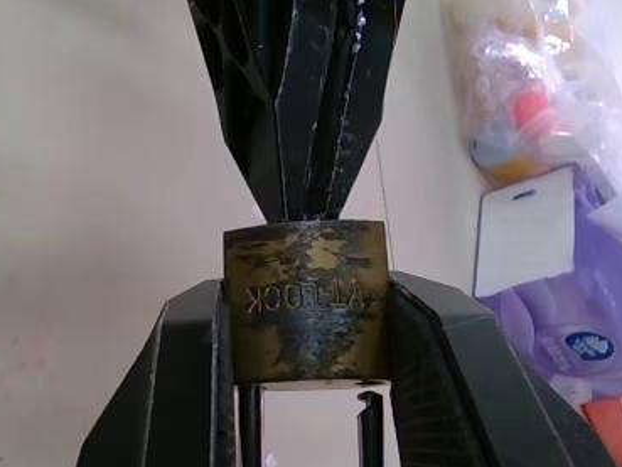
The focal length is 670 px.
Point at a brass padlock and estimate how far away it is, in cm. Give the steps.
Position in the image: (307, 322)
Edges: (228, 303), (385, 299)
Span in the image = √((385 - 228)² + (303 - 299)²) = 157 px
Physical span ≈ 2.1 cm
Depth = focal length × physical span / span in the image = 670 × 2.1 / 157 = 9.0 cm
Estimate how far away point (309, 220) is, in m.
0.096
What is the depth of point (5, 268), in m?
0.155
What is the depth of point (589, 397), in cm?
36.0
